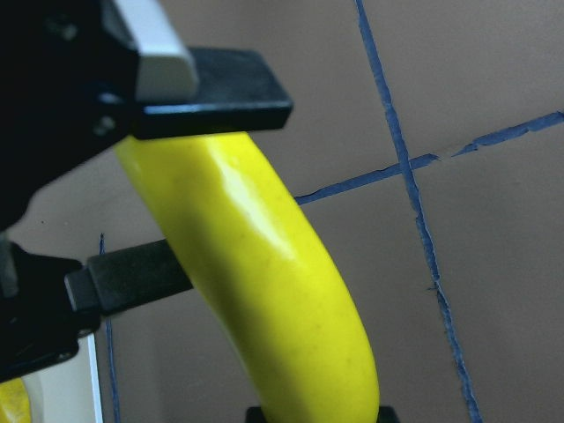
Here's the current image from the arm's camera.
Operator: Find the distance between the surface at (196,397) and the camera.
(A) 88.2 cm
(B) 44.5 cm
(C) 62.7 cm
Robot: B
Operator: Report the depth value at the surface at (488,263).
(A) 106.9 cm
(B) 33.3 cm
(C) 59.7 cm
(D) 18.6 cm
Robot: B
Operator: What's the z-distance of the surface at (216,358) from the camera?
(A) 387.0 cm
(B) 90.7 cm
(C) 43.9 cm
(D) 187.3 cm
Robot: C
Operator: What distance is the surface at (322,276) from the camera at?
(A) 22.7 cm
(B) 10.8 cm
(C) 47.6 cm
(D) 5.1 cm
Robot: B
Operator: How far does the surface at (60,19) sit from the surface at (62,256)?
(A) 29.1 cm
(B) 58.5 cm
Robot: B
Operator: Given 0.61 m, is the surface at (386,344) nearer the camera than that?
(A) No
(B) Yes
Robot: B
